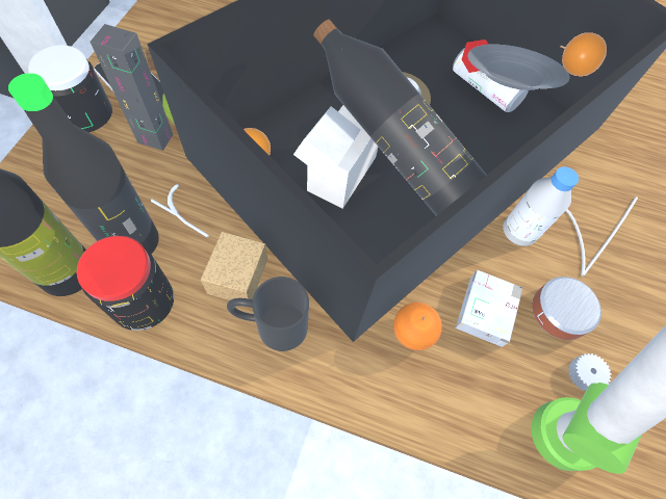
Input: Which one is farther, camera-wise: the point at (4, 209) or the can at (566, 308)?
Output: the can at (566, 308)
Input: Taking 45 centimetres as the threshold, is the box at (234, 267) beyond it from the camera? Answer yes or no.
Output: yes
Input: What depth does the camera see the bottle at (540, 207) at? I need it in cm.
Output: ~64.4 centimetres
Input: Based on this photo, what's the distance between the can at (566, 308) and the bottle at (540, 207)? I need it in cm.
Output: ~14.4 centimetres
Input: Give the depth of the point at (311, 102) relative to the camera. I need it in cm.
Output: ~83.1 centimetres
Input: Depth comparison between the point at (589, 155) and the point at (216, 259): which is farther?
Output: the point at (589, 155)
